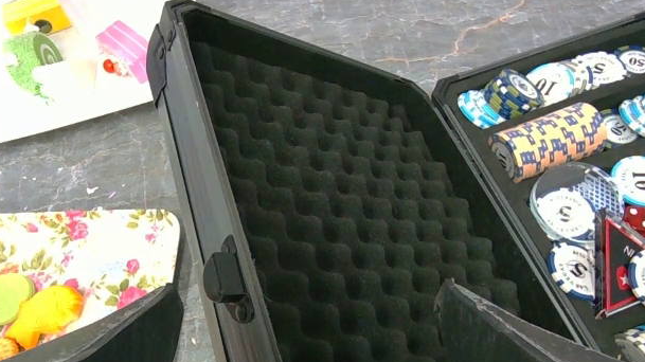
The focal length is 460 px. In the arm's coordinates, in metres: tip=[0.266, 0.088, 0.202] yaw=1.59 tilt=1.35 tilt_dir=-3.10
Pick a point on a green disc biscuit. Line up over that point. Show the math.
Green disc biscuit: pixel (7, 289)
Where the gripper would land: (323, 335)
Error right in the image: about -0.273 m
Error up in the image: about 0.080 m
Image right, in the arm's axes = (cos(yaw), sin(yaw)) = (cos(1.59), sin(1.59)) = (-0.019, 1.000)
Image up, in the arm's axes = (-sin(yaw), cos(yaw)) = (-1.000, -0.019)
Move = error right * image right + error up * image up = -0.273 * (-0.019, 1.000) + 0.080 * (-1.000, -0.019) = (-0.075, -0.275) m
Goal = tip + move = (0.266, 0.088) + (-0.075, -0.275) = (0.191, -0.187) m
Length of the move = sqrt((-0.075)^2 + (-0.275)^2) = 0.285 m
Lined up to begin with (within 0.02 m)? 0.285 >= 0.02, so no
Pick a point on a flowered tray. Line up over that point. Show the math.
Flowered tray: pixel (105, 252)
Where the gripper would land: (323, 335)
Error right in the image: about -0.198 m
Error up in the image: about 0.114 m
Image right, in the arm's axes = (cos(yaw), sin(yaw)) = (cos(1.59), sin(1.59)) = (-0.019, 1.000)
Image up, in the arm's axes = (-sin(yaw), cos(yaw)) = (-1.000, -0.019)
Move = error right * image right + error up * image up = -0.198 * (-0.019, 1.000) + 0.114 * (-1.000, -0.019) = (-0.110, -0.200) m
Goal = tip + move = (0.266, 0.088) + (-0.110, -0.200) = (0.156, -0.112) m
Length of the move = sqrt((-0.110)^2 + (-0.200)^2) = 0.228 m
Lined up to begin with (within 0.02 m)? 0.228 >= 0.02, so no
